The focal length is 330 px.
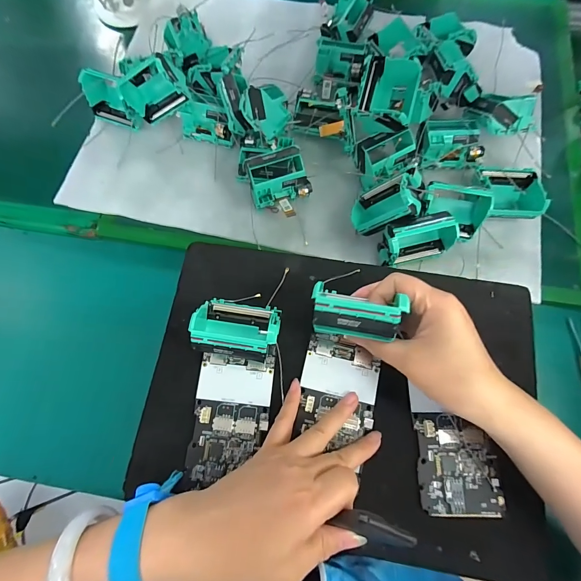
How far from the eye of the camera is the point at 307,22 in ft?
1.59

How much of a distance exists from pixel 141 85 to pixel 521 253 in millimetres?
501

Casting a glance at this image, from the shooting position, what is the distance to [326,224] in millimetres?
395

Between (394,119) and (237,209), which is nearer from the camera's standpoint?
(394,119)

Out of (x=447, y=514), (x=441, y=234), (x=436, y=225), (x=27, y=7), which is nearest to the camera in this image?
(x=447, y=514)

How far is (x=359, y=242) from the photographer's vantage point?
38.7cm

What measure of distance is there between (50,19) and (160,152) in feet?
2.17

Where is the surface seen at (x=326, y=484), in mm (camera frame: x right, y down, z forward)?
(23, 128, 216)

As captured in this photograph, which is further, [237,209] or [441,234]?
[237,209]

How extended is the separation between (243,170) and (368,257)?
179 mm

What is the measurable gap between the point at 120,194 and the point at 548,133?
1.831 ft

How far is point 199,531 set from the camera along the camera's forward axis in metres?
0.19

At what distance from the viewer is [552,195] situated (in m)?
0.41

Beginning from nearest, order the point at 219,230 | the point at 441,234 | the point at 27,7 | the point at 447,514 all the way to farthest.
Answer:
1. the point at 447,514
2. the point at 441,234
3. the point at 219,230
4. the point at 27,7

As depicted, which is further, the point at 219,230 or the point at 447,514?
the point at 219,230

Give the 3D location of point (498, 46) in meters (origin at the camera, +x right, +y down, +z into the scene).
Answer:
(0.273, -0.323, 0.435)

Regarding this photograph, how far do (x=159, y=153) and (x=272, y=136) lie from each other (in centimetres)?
15.9

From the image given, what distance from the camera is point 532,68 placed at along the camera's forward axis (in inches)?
17.94

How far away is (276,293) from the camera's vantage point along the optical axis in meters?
0.32

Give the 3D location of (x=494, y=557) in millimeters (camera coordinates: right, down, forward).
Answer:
(157, 206, 256)

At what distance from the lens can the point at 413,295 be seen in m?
0.24

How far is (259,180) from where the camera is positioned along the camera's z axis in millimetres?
362

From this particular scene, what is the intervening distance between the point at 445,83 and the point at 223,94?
0.27 meters
